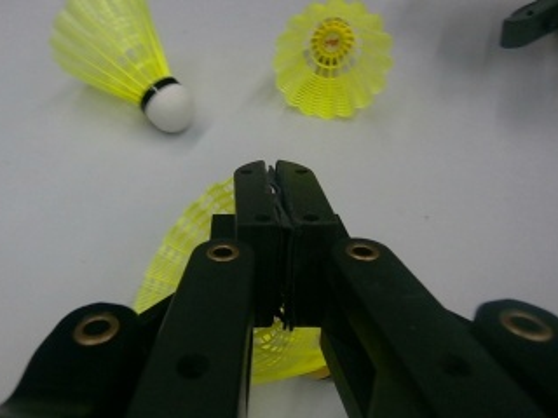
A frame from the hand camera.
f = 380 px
**I want the one farther from the camera, point x=476, y=58 or point x=347, y=199.
1: point x=347, y=199 2: point x=476, y=58**
2: point x=476, y=58

**how far away is point x=415, y=246 from the camera in this shot
1: 7.3 in 2: 14.7 in 3: 29.8 in 4: 60.4 in**
1: 7.3 in

**I need to know: is point x=543, y=218 over 4 in from the camera?
1: Yes 2: No**
1: Yes

**what depth is point x=539, y=237 at
1: 20.2 in 2: 32.9 in 3: 12.5 in 4: 7.7 in**
4: 7.7 in

**Depth of point x=368, y=67 from the viewer?
1: 9.0 in 2: 15.9 in**
1: 9.0 in

**What's the depth of point x=546, y=159 in this frame?
1: 81.8 in 2: 18.9 in 3: 9.1 in 4: 39.3 in**
3: 9.1 in

**How much distance lies between point x=415, y=246 and point x=347, y=199, point to point?
1: 1.5 in 2: 2.4 in**
1: 1.5 in

